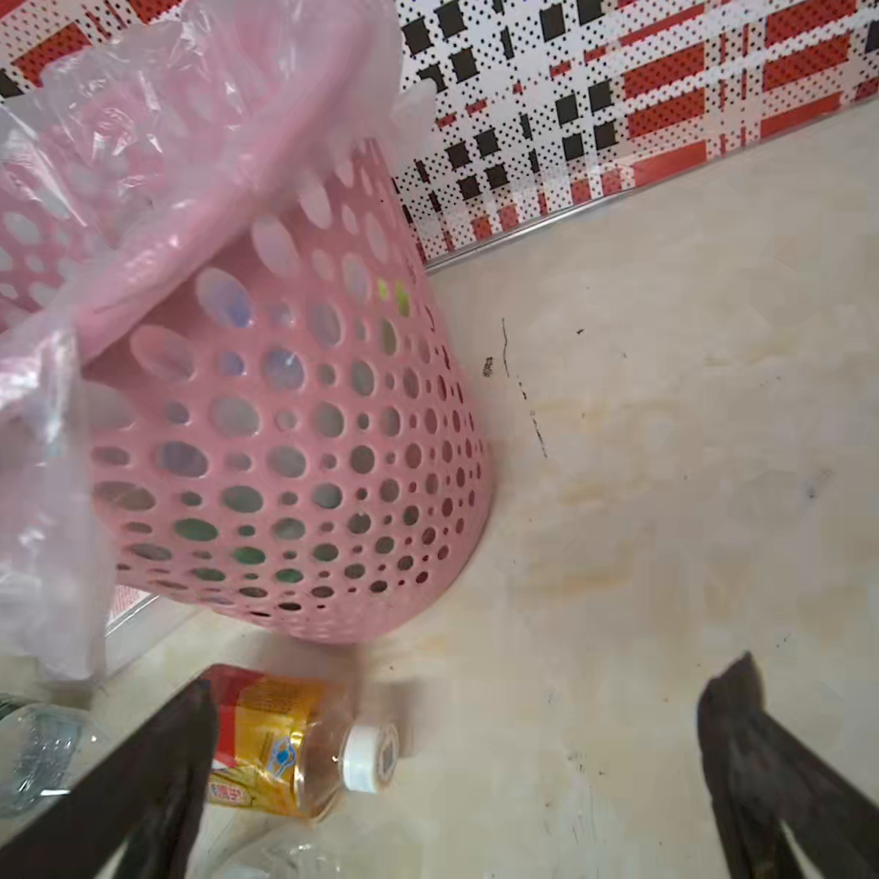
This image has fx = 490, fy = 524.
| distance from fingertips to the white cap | 7.4 inches |
